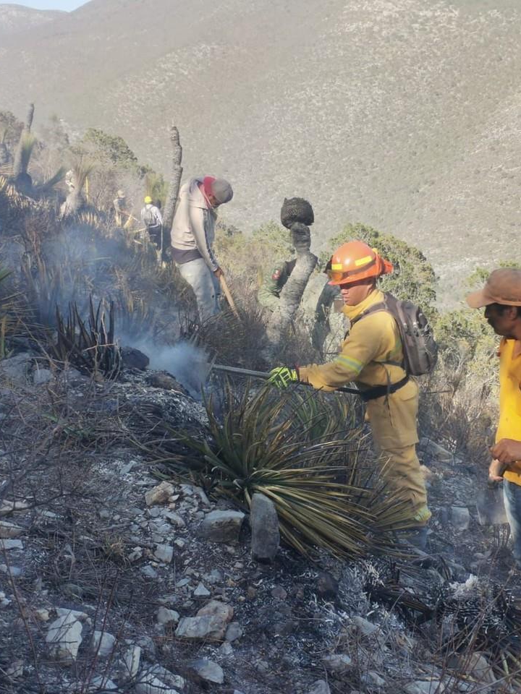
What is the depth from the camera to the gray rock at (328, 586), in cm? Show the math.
Opposite edges: (326, 572), (326, 601)
Real size across the view ≈ 14.2 cm
Apparent size = 601 - 572 = 29 px
Focal length ≈ 800 px
Depth = focal length * real size / apparent size = 800 * 14.2 / 29 = 391.7 cm
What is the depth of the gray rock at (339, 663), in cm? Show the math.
Opposite edges: (321, 662), (352, 663)
Real size across the view ≈ 13.4 cm
Apparent size = sqrt((352 - 321)^2 + (663 - 662)^2) = 31 px
Depth = focal length * real size / apparent size = 800 * 13.4 / 31 = 345.8 cm
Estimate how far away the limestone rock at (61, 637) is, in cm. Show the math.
Opposite edges: (67, 612), (67, 662)
Real size across the view ≈ 18.2 cm
Apparent size = 662 - 612 = 50 px
Depth = focal length * real size / apparent size = 800 * 18.2 / 50 = 291.2 cm
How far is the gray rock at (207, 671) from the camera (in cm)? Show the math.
Opposite edges: (190, 664), (224, 680)
Real size across the view ≈ 15.0 cm
Apparent size = sqrt((224 - 190)^2 + (680 - 664)^2) = 38 px
Depth = focal length * real size / apparent size = 800 * 15.0 / 38 = 315.8 cm
